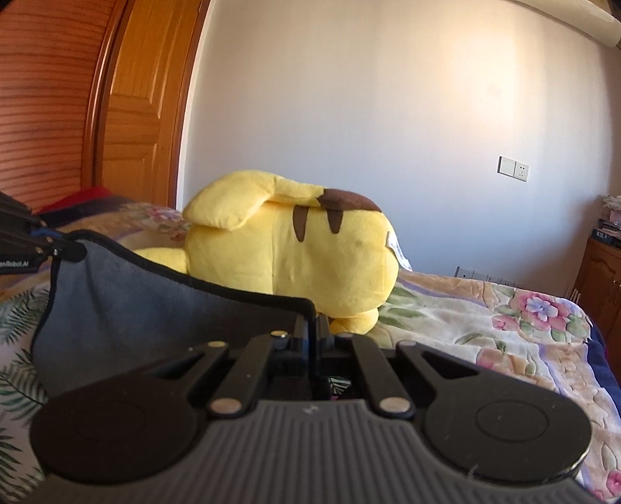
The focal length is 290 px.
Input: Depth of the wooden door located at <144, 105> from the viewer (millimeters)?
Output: About 1243 millimeters from the camera.
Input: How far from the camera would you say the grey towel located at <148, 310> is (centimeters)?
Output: I'd estimate 17.5 centimeters.
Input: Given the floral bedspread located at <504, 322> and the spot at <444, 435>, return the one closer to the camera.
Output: the spot at <444, 435>
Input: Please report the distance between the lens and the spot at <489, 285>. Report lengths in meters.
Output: About 0.626 meters from the camera.
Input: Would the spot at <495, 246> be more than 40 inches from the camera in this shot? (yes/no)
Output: Yes.
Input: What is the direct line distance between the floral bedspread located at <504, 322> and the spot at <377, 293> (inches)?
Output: Close to 13.7 inches.
